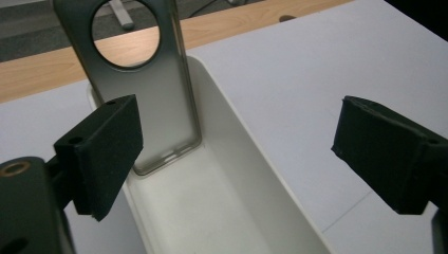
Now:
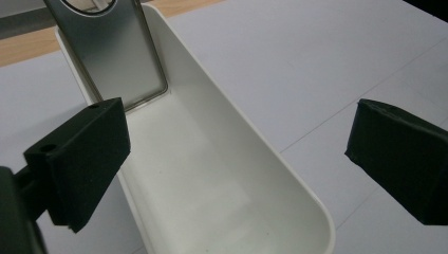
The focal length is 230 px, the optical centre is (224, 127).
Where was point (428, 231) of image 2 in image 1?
out of view
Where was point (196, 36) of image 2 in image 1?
[229, 70]
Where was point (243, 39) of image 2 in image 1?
[280, 77]
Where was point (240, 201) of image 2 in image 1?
out of view
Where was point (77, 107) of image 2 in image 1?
hidden
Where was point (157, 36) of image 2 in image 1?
[198, 86]
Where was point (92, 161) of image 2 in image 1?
on the gripper
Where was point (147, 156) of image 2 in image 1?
[177, 227]
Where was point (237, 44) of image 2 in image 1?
[274, 84]
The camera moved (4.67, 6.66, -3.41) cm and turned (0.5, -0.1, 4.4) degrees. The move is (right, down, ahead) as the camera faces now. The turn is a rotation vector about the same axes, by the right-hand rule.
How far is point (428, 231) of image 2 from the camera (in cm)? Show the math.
Match in image 1: out of view, so can't triangulate
Depth: about 22.7 cm
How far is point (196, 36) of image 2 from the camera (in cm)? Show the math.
Match in image 1: (229, 70)
Lens distortion: small
Without the rotation = (229, 70) rotated by (-0.5, 0.1, -4.4) degrees = (225, 72)
Parallax in y = 72 - 36 = 36 px
Pixels from centre = 72 - 127 = -55 px
Depth = (focal length * move down - pixels from centre * move ahead) / parallax = (230 * 6.66 - (-55) * (-3.41)) / 36 = (1531.8 - 187.55) / 36 = 1344.25 / 36 = 37.3 cm
